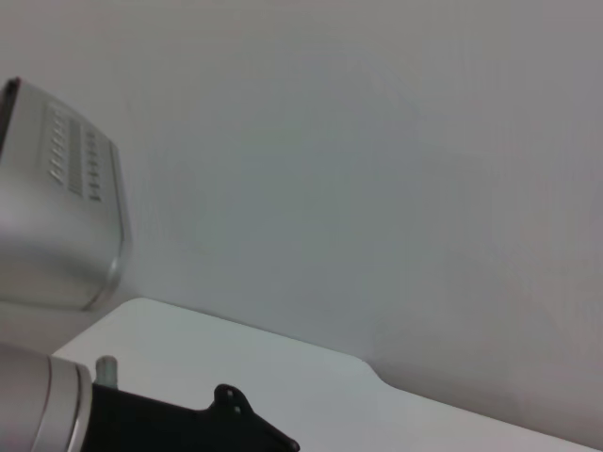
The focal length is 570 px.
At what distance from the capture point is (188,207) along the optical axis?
0.632 m

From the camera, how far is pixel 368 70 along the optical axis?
1.412ft

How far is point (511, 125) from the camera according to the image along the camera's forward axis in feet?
1.284

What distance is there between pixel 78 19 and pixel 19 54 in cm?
12.9

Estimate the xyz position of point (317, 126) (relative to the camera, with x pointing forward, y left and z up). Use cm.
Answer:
(48.2, -0.9, 8.5)

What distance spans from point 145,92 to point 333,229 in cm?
23.7

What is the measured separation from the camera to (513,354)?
48.6 centimetres

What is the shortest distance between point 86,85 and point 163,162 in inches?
4.68

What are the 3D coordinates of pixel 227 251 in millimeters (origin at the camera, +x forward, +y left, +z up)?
(634, 90, -27)

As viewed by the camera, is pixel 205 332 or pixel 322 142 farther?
pixel 205 332

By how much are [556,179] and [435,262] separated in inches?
4.98

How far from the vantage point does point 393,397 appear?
1.789 ft

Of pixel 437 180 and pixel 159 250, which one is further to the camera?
pixel 159 250

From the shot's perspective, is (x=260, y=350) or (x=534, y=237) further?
(x=260, y=350)

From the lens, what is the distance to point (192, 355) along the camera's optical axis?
2.149 ft

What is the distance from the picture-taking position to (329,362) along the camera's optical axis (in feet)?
1.990

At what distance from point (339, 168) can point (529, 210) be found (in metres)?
0.158

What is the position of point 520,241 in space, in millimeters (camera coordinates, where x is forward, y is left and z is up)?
(429, -159, -11)

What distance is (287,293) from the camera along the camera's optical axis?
0.612 metres

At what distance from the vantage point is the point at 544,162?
15.37 inches

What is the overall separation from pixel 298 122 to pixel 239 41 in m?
0.083
